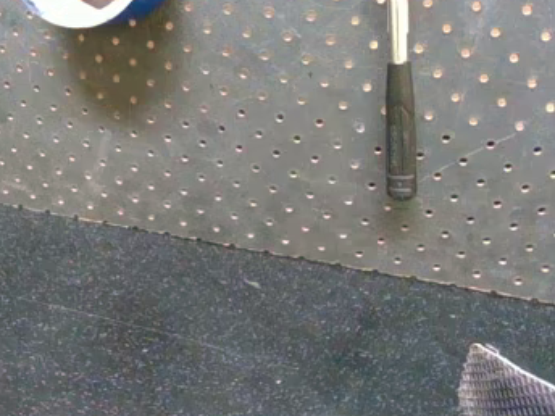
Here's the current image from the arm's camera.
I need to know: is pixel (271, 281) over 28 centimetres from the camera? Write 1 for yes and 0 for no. 1
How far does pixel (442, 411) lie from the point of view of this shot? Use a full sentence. The camera's distance to pixel (442, 411) comes out to 28.8 centimetres.
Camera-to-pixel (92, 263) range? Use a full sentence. In this image, the depth of pixel (92, 263) is roughly 36.5 centimetres.
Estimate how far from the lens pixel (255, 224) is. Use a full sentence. The camera is separated from pixel (255, 224) by 38.5 centimetres.
